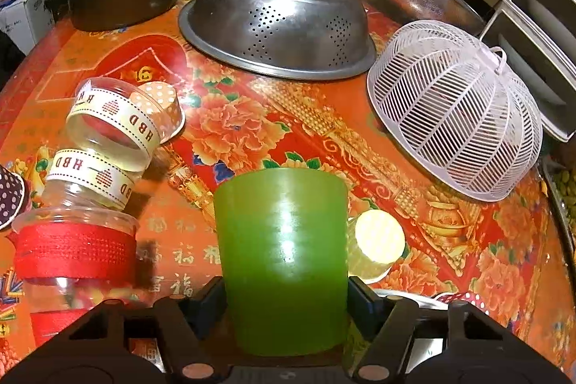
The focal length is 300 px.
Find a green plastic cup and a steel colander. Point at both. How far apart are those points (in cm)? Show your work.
Green plastic cup: at (281, 221), depth ≈ 12.5 cm
Steel colander: at (266, 17), depth ≈ 25.0 cm
Gap across the image ≈ 20.0 cm
Depth gap = 25.0 - 12.5 = 12.5 cm
Straight-line distance = √(gap across the image² + depth gap²) = √(20.0² + 12.5²) = 23.6 cm
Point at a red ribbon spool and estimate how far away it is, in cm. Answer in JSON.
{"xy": [70, 250], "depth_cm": 10.1}
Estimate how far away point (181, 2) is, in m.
0.317
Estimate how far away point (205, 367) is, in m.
0.061
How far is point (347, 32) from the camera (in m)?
0.282
